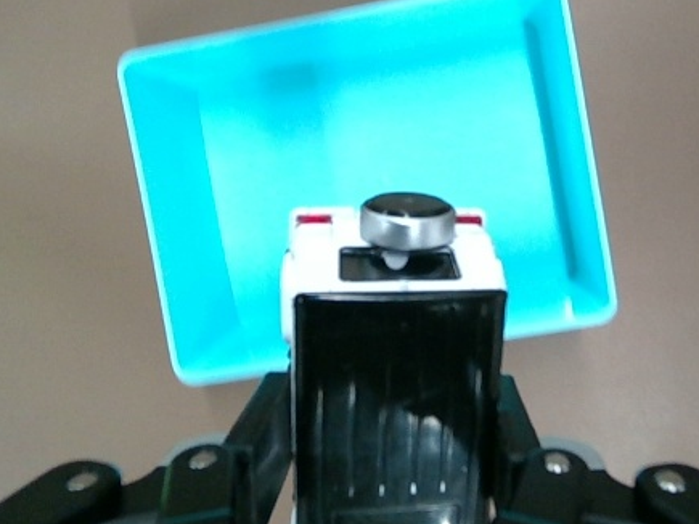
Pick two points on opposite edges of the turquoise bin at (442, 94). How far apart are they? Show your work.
Real size ~ 30.9 cm
Edge pixels: (146, 226), (590, 144)
Size in pixels = sqrt((590 - 146)**2 + (226 - 144)**2) = 452 px
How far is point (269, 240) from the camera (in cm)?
51.6
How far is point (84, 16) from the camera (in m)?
0.51
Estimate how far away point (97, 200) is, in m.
0.52
